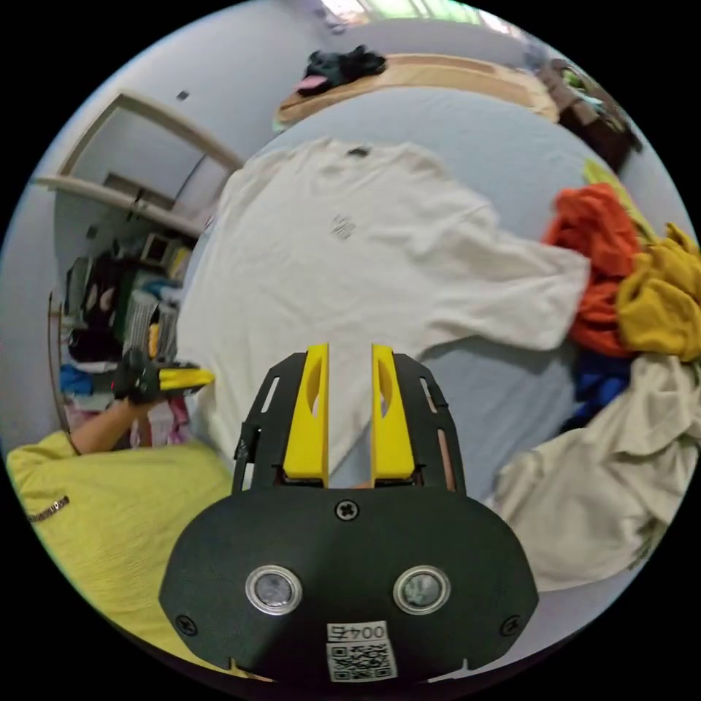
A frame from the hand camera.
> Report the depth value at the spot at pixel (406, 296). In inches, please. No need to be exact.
Around 10 in.
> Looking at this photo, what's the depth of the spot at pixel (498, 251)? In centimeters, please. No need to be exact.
Depth: 22 cm.
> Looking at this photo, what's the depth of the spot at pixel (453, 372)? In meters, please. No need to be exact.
Close to 0.24 m.
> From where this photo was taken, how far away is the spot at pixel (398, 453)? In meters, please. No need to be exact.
The camera is 0.06 m from the spot at pixel (398, 453).
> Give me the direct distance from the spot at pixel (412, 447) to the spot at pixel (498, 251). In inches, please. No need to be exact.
Looks like 12 in.
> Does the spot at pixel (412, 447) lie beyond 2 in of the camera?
yes
